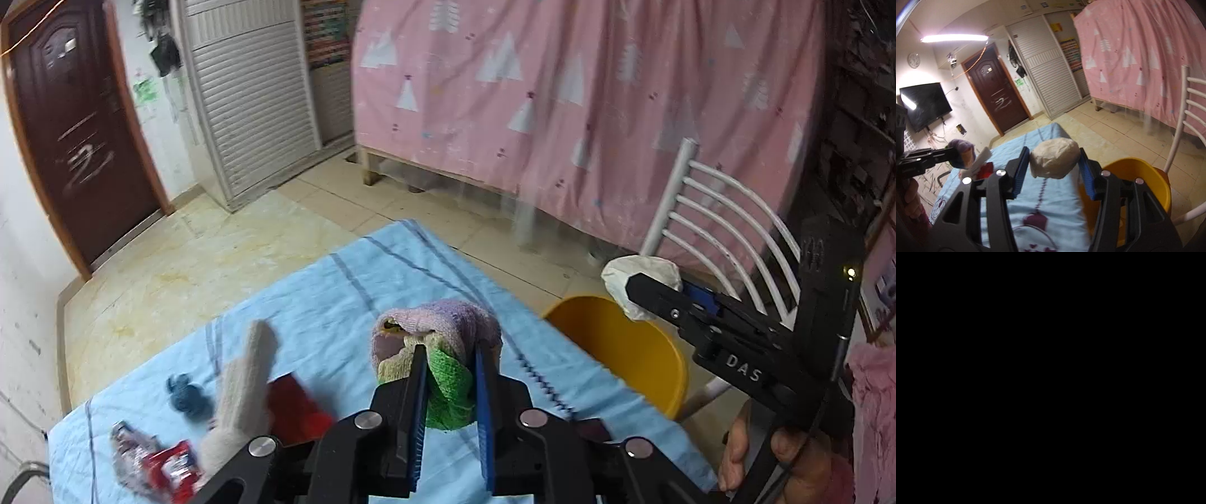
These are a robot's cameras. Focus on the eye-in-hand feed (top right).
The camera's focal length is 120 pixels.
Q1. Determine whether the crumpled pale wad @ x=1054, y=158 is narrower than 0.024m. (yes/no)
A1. No

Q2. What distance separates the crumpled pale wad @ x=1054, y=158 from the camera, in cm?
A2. Roughly 9.5cm

